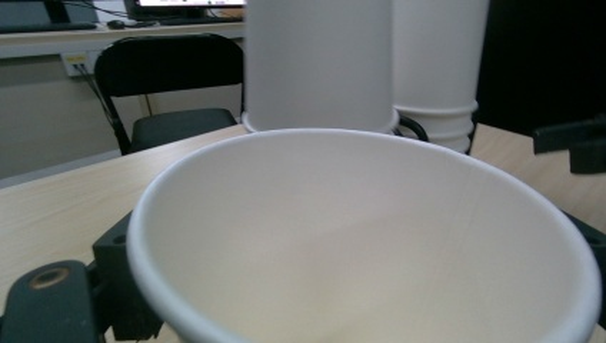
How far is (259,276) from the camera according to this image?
0.097 m

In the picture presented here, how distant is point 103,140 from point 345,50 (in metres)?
1.575

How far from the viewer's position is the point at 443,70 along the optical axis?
0.203 m

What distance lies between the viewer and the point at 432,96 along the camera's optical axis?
0.209m

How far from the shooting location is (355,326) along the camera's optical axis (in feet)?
0.340

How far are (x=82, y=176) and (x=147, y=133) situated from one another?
30.55 inches

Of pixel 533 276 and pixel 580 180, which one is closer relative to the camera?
pixel 533 276

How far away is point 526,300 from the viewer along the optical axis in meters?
0.063

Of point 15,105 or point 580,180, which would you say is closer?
point 580,180

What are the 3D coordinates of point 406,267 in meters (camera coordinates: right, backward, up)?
(0.032, -0.097, -0.030)

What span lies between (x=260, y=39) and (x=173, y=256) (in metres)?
0.112

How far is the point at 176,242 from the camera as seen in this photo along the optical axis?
0.233 ft

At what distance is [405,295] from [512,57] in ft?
3.622

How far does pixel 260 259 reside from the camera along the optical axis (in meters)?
0.097

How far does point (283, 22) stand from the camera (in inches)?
5.34

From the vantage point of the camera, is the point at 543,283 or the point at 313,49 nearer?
the point at 543,283

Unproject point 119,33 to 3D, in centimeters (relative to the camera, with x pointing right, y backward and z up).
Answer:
(-75.2, -125.9, 56.6)

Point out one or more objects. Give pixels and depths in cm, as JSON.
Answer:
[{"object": "single white paper cup", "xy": [358, 236], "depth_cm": 10.3}]
